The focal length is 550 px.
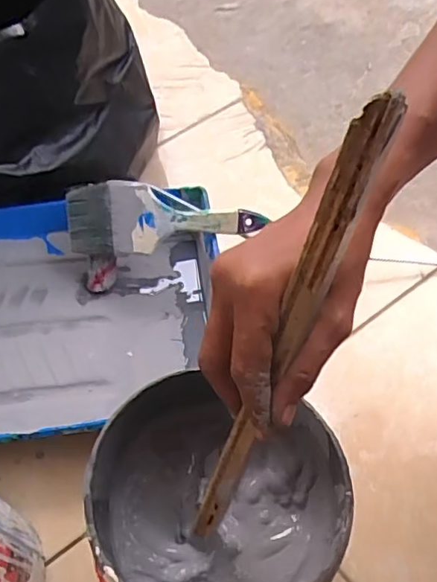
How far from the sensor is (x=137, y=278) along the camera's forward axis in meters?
0.69

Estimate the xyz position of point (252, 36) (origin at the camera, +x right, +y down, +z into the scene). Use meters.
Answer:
(0.073, -0.504, 1.272)

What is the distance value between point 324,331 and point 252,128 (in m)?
0.65

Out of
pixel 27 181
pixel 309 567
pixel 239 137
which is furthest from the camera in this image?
pixel 239 137

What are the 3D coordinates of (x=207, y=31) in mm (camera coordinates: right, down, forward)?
(-19, -510, 1269)

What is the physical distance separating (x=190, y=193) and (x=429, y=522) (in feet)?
1.49

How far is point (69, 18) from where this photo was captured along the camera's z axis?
57.8cm

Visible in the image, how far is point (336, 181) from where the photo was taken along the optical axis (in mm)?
230

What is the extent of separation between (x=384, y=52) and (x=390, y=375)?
2.743 ft

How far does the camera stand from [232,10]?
52.53 inches

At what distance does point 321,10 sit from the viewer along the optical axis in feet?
4.33

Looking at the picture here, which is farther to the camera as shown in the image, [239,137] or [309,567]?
[239,137]

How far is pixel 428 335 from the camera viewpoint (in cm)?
63.3

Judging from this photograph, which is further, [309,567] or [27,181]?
[27,181]

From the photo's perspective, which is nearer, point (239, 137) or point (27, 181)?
point (27, 181)

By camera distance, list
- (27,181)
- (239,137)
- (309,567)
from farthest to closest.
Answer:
1. (239,137)
2. (27,181)
3. (309,567)

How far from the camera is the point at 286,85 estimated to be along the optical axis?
1163mm

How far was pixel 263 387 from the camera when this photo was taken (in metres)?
0.27

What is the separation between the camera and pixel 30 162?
645 millimetres

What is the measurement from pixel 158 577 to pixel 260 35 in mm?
1162

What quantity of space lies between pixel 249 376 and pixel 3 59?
44.8 centimetres

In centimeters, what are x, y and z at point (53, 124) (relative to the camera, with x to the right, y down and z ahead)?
(-17.4, -16.7, 64.1)

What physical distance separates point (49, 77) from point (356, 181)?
0.46 m
